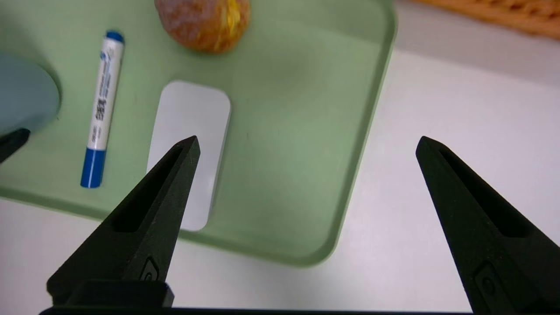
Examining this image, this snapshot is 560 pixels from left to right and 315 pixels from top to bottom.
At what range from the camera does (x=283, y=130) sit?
0.890ft

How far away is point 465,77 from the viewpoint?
26.6 centimetres

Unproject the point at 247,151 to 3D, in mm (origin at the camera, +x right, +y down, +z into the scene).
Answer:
(-33, -7, 274)

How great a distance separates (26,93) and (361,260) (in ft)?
1.086

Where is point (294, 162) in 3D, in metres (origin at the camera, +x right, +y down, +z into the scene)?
(0.012, 0.003, 0.276)

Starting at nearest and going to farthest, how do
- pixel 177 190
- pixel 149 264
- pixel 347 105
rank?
1. pixel 149 264
2. pixel 177 190
3. pixel 347 105

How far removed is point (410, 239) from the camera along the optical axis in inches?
11.35

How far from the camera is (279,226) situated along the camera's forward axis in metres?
0.285

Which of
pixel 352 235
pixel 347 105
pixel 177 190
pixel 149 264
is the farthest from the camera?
pixel 352 235

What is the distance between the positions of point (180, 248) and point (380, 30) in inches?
11.33

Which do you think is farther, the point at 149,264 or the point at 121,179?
the point at 121,179

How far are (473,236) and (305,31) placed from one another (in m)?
0.229

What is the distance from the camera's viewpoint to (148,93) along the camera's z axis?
10.50 inches

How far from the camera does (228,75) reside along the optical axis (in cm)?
26.4

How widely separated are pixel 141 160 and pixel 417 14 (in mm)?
293

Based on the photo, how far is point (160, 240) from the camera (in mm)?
81

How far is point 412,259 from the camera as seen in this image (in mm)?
291

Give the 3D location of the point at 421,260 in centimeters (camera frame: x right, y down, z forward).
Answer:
(14.4, 10.4, 29.1)

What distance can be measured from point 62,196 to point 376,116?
1.052 ft

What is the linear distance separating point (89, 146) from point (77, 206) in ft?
0.227

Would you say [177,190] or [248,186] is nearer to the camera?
[177,190]

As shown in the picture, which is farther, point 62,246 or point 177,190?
point 62,246

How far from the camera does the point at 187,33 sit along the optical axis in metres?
0.215
